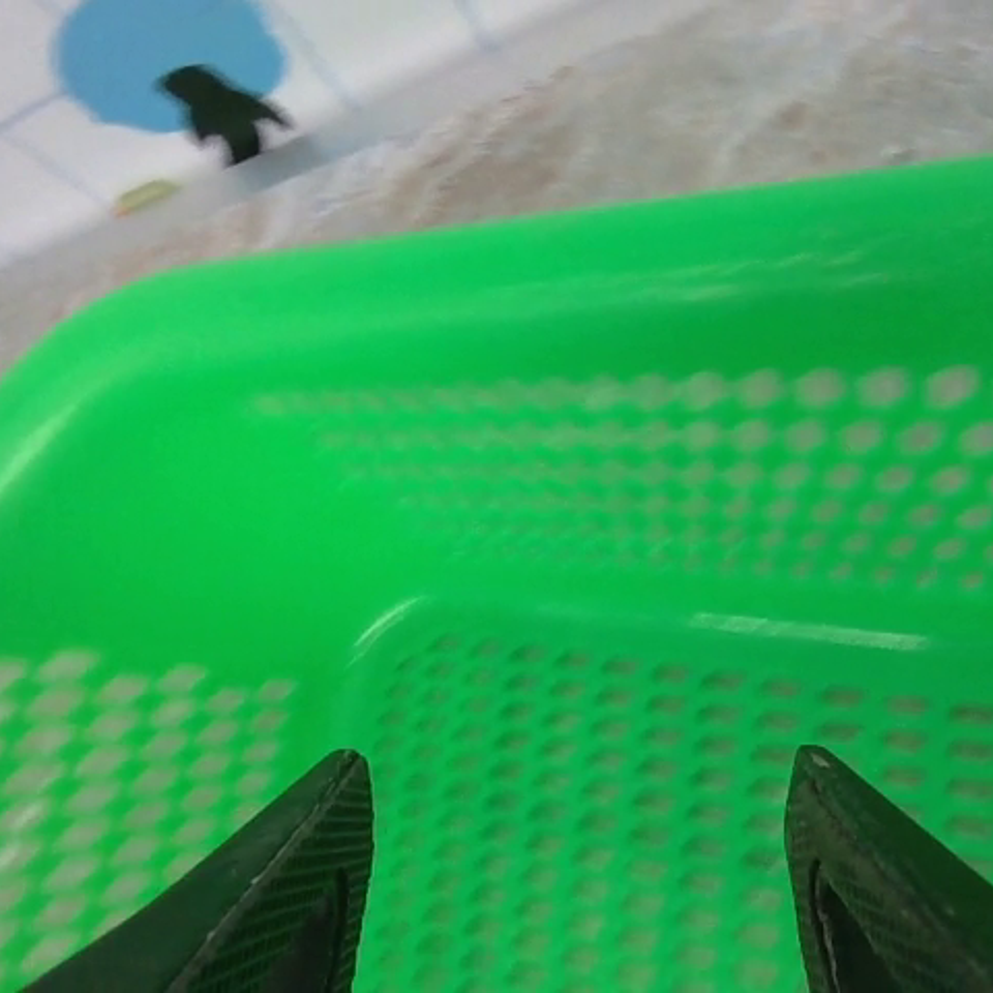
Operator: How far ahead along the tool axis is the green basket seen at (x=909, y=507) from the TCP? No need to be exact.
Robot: About 4 cm.
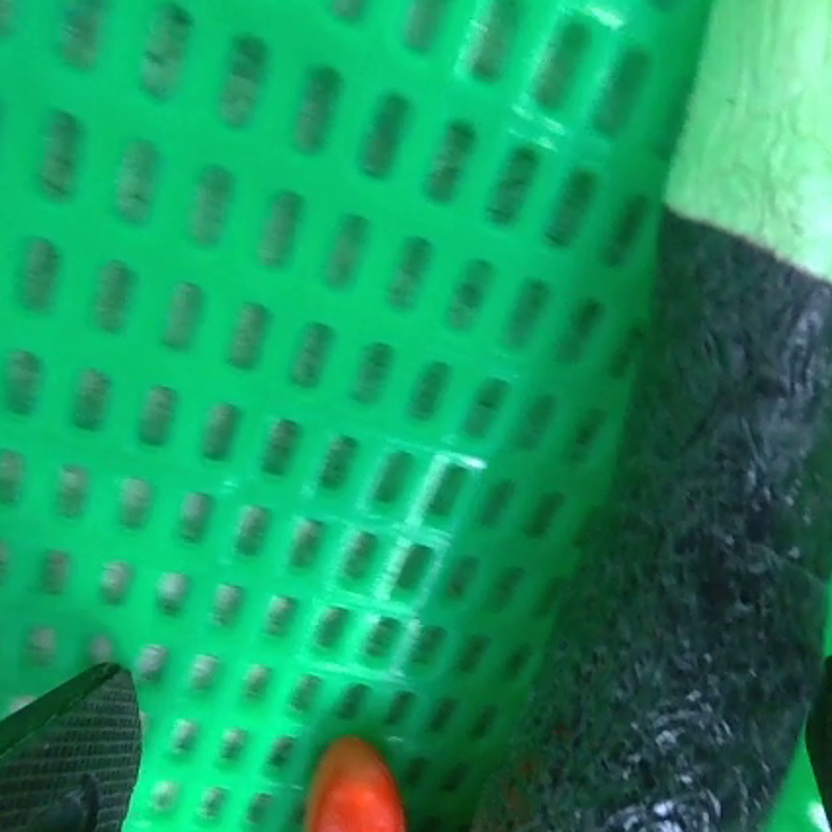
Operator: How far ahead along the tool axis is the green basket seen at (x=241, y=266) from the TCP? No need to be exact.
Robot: About 1 cm.
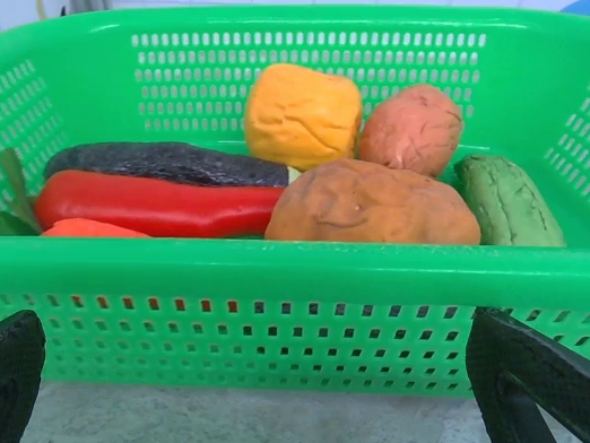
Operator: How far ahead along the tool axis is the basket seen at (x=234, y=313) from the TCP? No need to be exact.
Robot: About 3 cm.
